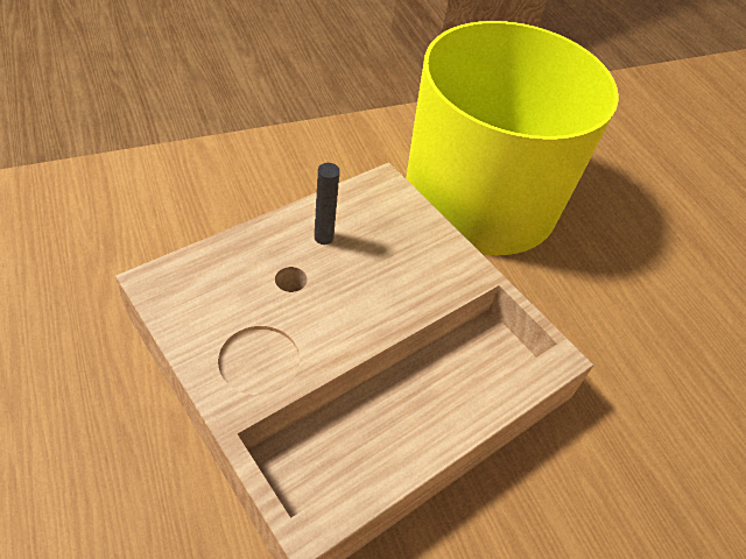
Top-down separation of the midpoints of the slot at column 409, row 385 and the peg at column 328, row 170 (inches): 4.4
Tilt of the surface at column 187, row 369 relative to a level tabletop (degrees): 0
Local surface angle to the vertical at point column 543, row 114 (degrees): 2
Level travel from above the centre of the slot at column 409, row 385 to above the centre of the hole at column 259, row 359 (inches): 3.2
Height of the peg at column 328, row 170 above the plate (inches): 2.2
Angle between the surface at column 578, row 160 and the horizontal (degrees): 87
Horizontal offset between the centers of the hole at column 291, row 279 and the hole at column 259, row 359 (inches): 2.2
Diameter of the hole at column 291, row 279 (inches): 0.7
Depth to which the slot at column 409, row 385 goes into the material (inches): 1.0
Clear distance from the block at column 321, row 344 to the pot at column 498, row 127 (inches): 0.3
